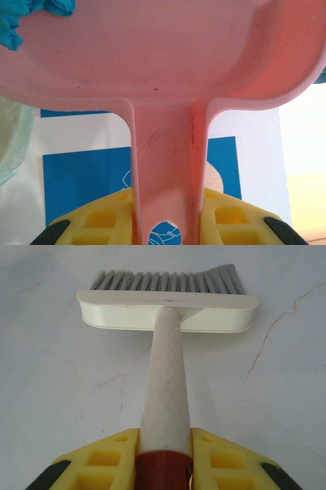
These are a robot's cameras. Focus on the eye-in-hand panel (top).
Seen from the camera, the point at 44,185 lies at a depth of 58.5cm.
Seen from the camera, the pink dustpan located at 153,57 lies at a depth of 9.2cm.
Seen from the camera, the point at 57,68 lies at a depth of 8.6cm.
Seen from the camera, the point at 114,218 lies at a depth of 7.1cm.
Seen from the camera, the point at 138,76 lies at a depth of 9.2cm.
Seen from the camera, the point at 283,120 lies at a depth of 77.9cm.
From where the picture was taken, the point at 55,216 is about 58.3cm away.
